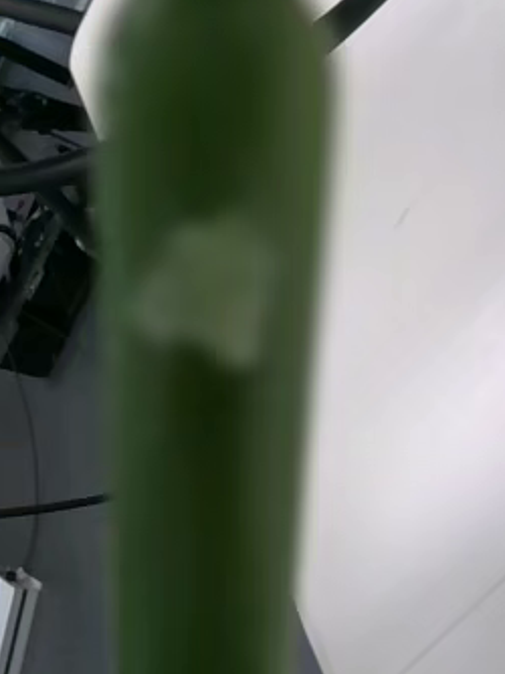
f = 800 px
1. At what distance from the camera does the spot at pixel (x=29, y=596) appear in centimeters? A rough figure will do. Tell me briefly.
The depth is 235 centimetres.
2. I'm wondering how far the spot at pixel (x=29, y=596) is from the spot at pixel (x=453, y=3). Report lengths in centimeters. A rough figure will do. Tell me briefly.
Looks like 227 centimetres.
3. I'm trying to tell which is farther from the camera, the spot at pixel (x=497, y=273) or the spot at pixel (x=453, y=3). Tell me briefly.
The spot at pixel (x=453, y=3) is more distant.
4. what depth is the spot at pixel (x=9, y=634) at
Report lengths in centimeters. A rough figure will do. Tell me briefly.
Around 230 centimetres.
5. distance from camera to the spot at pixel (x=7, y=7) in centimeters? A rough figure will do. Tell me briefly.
I'd say 120 centimetres.
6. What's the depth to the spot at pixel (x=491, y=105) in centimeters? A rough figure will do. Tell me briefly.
40 centimetres from the camera.
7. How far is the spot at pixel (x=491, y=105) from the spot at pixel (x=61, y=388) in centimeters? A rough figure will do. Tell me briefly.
My estimate is 233 centimetres.
